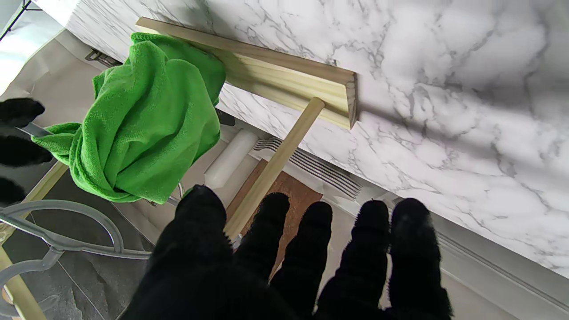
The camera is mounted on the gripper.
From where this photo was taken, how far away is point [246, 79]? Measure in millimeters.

304 mm

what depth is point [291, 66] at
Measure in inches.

8.9 in

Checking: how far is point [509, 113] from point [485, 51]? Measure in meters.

0.053 m

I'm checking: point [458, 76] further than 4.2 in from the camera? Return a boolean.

true

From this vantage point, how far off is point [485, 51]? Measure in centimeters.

12.9 cm

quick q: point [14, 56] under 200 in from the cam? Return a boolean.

true

